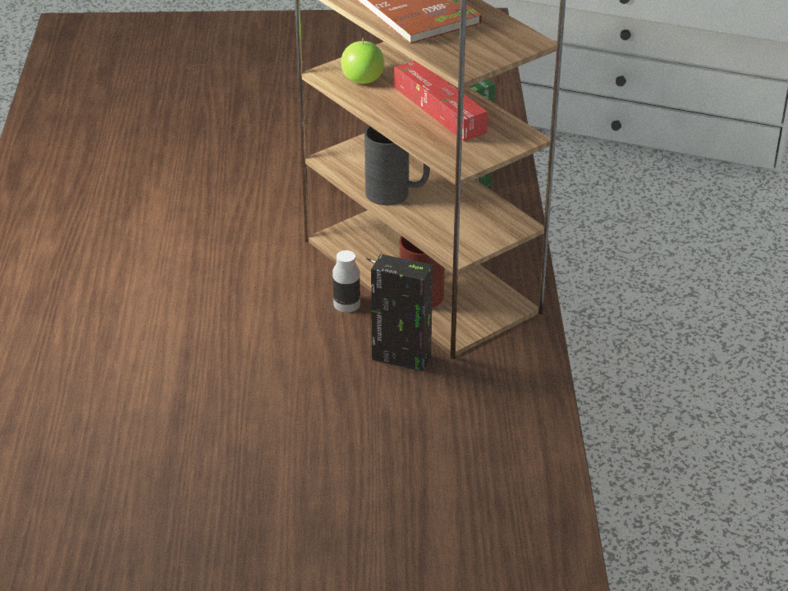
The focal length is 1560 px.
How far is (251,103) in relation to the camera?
9.926 feet

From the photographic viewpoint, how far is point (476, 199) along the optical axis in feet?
8.086

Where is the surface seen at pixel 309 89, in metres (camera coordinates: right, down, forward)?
(-0.165, -0.404, 3.065)

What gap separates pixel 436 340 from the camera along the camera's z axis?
244.1 cm

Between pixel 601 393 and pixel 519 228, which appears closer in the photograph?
pixel 519 228

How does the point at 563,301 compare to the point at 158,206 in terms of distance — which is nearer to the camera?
the point at 158,206

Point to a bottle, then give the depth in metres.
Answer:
(346, 282), 2.473 metres

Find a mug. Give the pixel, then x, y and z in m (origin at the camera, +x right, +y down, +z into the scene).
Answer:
(387, 170), at (-0.010, -0.194, 2.412)

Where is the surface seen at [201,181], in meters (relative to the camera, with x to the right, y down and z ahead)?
(-0.347, -0.205, 2.808)

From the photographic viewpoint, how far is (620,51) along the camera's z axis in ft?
13.068

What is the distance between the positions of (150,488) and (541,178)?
2048 mm

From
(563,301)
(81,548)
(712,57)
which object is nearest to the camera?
(81,548)

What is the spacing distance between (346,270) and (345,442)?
0.319 m

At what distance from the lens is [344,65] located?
2410 mm

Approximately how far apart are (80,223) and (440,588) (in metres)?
1.027

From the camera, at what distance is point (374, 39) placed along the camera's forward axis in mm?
3226

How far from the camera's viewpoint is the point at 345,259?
245.9 centimetres

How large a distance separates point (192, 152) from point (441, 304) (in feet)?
2.124

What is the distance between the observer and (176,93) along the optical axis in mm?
3053
